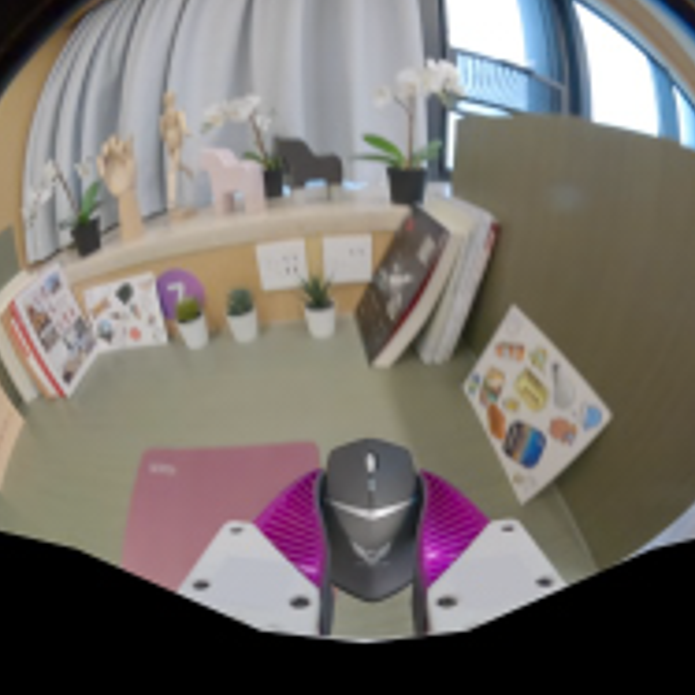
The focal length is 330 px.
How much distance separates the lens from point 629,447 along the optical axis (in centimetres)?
20.0

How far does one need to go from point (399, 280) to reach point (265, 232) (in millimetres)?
254

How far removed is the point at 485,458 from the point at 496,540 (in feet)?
1.061

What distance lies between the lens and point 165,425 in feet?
1.411

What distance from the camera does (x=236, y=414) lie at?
45.0 centimetres

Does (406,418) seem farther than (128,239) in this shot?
No

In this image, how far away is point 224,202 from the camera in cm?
58.3

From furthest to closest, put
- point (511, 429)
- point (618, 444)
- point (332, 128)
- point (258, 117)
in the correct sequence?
point (332, 128) → point (258, 117) → point (511, 429) → point (618, 444)

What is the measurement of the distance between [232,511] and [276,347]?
0.318 m

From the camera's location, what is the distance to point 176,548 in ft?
0.902

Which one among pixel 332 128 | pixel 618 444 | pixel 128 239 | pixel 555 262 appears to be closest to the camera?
pixel 618 444

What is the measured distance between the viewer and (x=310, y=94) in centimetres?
69.9

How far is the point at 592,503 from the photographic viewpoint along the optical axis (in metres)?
0.241

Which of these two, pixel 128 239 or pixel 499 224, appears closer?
pixel 499 224

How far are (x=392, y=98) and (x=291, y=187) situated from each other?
265 millimetres

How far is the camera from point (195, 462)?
1.237 feet

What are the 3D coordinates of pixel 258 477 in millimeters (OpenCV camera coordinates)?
(-109, 157, 362)

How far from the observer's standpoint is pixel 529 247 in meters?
0.341

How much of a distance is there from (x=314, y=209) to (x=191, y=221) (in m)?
0.280

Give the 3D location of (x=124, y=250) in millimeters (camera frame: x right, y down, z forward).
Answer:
(-450, -192, 515)

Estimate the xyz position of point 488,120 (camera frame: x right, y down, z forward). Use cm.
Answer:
(19.9, -33.1, 35.1)

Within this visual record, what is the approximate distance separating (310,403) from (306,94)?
0.811 m

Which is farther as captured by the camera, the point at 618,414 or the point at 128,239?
the point at 128,239
